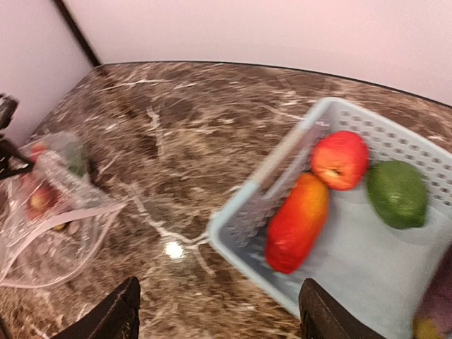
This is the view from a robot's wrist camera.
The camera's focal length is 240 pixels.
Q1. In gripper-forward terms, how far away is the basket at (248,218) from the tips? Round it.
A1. 12 centimetres

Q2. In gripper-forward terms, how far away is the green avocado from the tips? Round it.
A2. 10 centimetres

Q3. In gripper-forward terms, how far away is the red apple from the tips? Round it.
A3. 15 centimetres

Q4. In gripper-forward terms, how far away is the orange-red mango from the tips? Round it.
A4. 11 centimetres

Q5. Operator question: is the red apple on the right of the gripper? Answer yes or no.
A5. yes

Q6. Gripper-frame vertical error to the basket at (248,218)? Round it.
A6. 5 centimetres down

